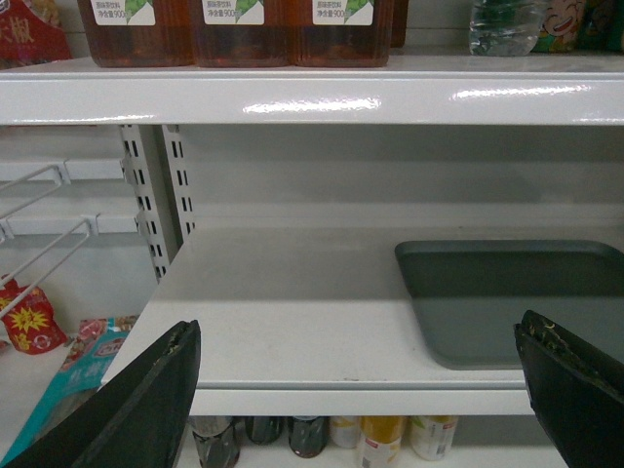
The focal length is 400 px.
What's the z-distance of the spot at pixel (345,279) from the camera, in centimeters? It's about 55.5 cm away.
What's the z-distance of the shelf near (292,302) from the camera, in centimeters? It's about 51.0 cm away.
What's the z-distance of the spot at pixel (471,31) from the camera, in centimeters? It's about 39.3 cm away.
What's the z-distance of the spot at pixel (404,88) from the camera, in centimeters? It's about 23.1 cm away.
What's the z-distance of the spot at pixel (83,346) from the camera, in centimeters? It's about 72.1 cm away.
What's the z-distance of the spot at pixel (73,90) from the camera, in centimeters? It's about 23.7 cm away.
